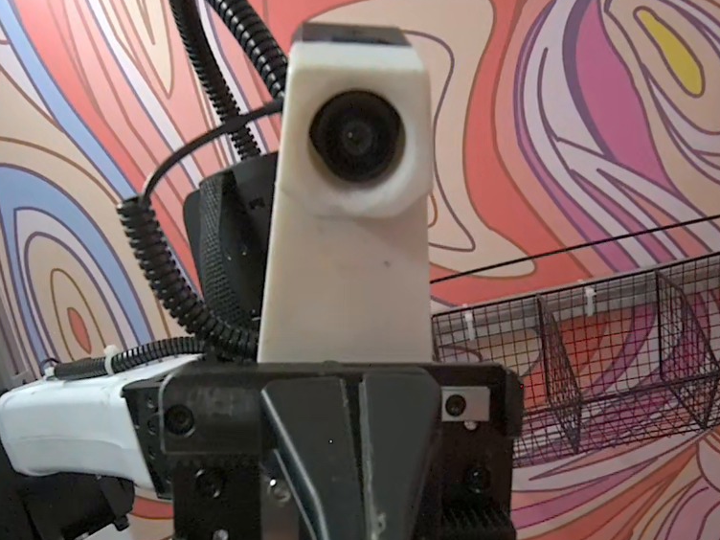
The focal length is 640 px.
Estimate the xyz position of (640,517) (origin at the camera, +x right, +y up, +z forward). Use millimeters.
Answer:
(340, -281, 729)

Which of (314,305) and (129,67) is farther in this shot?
(129,67)

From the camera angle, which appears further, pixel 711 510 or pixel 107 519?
pixel 711 510

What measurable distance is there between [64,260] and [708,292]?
69.7 cm

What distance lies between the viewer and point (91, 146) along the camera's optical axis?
71.5 centimetres

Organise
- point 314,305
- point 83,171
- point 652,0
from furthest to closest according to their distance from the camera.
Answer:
point 83,171, point 652,0, point 314,305

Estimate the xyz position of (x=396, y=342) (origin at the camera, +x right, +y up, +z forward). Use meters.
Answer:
(0.011, -0.020, 0.184)

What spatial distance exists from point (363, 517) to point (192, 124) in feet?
2.074

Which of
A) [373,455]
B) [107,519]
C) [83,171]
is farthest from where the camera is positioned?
[83,171]

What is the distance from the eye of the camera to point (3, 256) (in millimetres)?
730

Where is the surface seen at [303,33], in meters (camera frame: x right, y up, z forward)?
(-0.013, 0.053, 0.173)

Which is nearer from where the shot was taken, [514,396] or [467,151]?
[514,396]

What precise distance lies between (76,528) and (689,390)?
2.003 feet

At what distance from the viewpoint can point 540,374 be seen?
2.266 feet

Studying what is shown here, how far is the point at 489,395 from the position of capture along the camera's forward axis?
193 mm

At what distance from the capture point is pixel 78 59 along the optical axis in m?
0.707

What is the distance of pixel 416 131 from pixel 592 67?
0.578 metres

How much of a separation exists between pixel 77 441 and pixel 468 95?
487 mm

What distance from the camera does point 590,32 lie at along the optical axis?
67.5 cm

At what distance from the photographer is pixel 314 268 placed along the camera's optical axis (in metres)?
0.178

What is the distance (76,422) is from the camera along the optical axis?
39.2cm

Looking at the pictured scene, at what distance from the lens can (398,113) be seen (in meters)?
0.165

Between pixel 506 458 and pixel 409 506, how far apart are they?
0.264 ft
